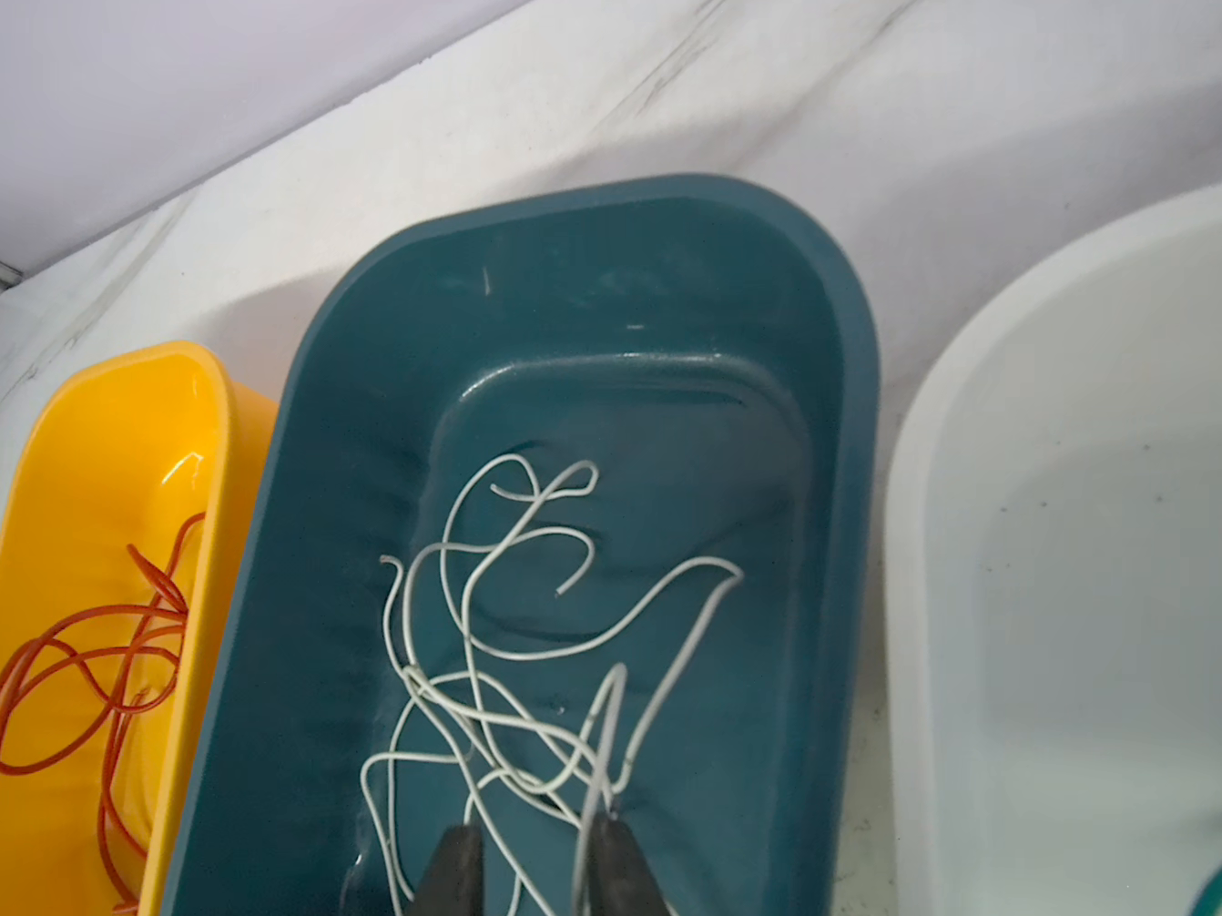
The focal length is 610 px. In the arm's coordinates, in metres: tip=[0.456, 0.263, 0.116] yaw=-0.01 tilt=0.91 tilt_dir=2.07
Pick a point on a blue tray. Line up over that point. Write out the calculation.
Blue tray: at (626, 325)
Where the gripper would land: (696, 786)
Error right in the picture ≈ -0.005 m
Error up in the picture ≈ 0.126 m
Picture right, in the arm's axes = (cos(yaw), sin(yaw)) = (cos(-0.01), sin(-0.01)) = (1.000, -0.010)
Picture up, in the arm's axes = (-sin(yaw), cos(yaw)) = (0.010, 1.000)
Move = error right × picture right + error up × picture up = -0.005 × (1.000, -0.010) + 0.126 × (0.010, 1.000) = (-0.004, 0.126) m
Goal = tip + move = (0.456, 0.263) + (-0.004, 0.126) = (0.452, 0.389) m
Distance to move = √((-0.004)² + 0.126²) = 0.126 m
Lined up already (within 0.02 m)? 0.126 ≥ 0.02, so no
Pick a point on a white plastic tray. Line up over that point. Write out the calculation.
White plastic tray: at (1149, 511)
Where the gripper would land: (696, 786)
Error right in the picture ≈ 0.103 m
Error up in the picture ≈ 0.058 m
Picture right, in the arm's axes = (cos(yaw), sin(yaw)) = (cos(-0.01), sin(-0.01)) = (1.000, -0.010)
Picture up, in the arm's axes = (-sin(yaw), cos(yaw)) = (0.010, 1.000)
Move = error right × picture right + error up × picture up = 0.103 × (1.000, -0.010) + 0.058 × (0.010, 1.000) = (0.104, 0.057) m
Goal = tip + move = (0.456, 0.263) + (0.104, 0.057) = (0.560, 0.320) m
Distance to move = √(0.104² + 0.057²) = 0.119 m
Lined up already (within 0.02 m)? 0.119 ≥ 0.02, so no
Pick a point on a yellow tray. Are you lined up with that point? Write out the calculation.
Yellow tray: at (153, 435)
Where the gripper would land: (696, 786)
Error right in the picture ≈ -0.251 m
Error up in the picture ≈ 0.140 m
Picture right, in the arm's axes = (cos(yaw), sin(yaw)) = (cos(-0.01), sin(-0.01)) = (1.000, -0.010)
Picture up, in the arm's axes = (-sin(yaw), cos(yaw)) = (0.010, 1.000)
Move = error right × picture right + error up × picture up = -0.251 × (1.000, -0.010) + 0.140 × (0.010, 1.000) = (-0.250, 0.143) m
Goal = tip + move = (0.456, 0.263) + (-0.250, 0.143) = (0.206, 0.406) m
Distance to move = √((-0.250)² + 0.143²) = 0.288 m
Lined up (within 0.02 m)? 0.288 ≥ 0.02, so no
